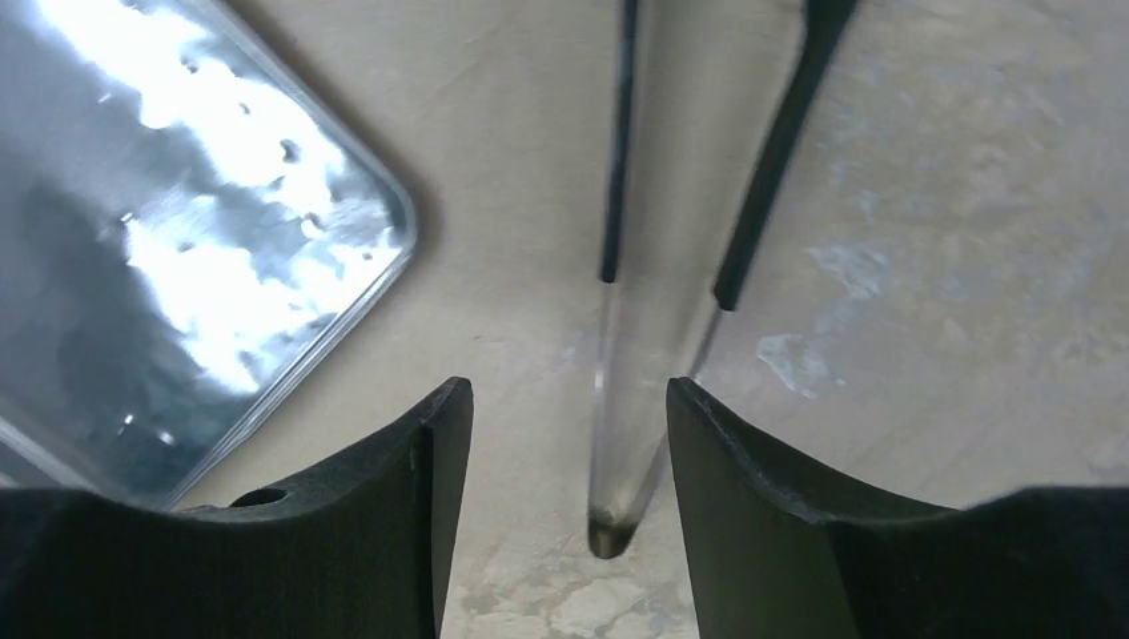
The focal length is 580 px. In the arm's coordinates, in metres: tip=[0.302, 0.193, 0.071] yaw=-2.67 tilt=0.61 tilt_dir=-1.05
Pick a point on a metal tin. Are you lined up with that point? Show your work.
Metal tin: pixel (209, 218)
Spot straight below the gripper: (576, 322)
Gap right in the picture ≈ -0.123 m
Gap up in the picture ≈ 0.038 m
Picture right, in the arm's axes = (cos(yaw), sin(yaw)) = (cos(-2.67), sin(-2.67)) = (-0.891, -0.454)
Picture up, in the arm's axes = (-sin(yaw), cos(yaw)) = (0.454, -0.891)
Move = gap right × picture right + gap up × picture up = -0.123 × (-0.891, -0.454) + 0.038 × (0.454, -0.891) = (0.127, 0.022) m
New position = tip + move = (0.302, 0.193) + (0.127, 0.022) = (0.429, 0.215) m
Length of the move = √(0.127² + 0.022²) = 0.129 m
Lined up (within 0.02 m)? 0.129 ≥ 0.02, so no
